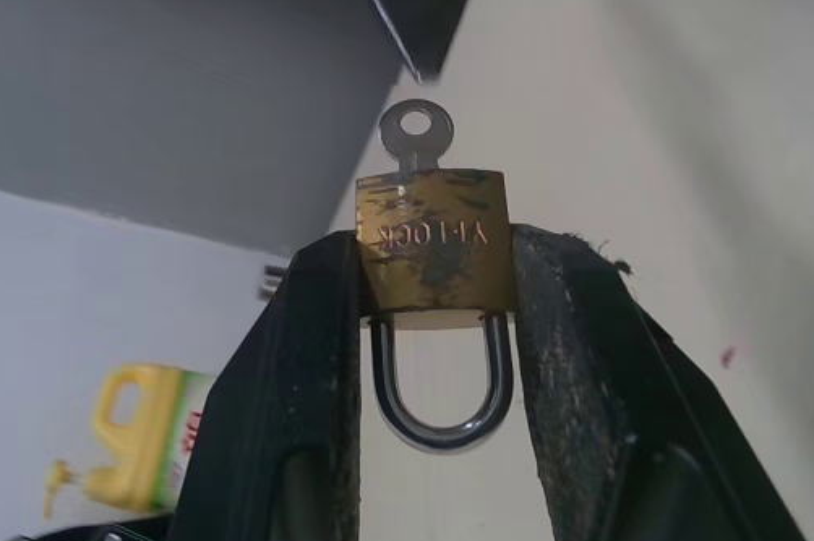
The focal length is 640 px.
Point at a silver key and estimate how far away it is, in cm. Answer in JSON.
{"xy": [417, 135], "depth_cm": 10.9}
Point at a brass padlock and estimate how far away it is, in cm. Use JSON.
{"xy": [433, 247], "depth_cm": 9.2}
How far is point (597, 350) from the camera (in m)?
0.066
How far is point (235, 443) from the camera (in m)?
0.061
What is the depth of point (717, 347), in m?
0.188
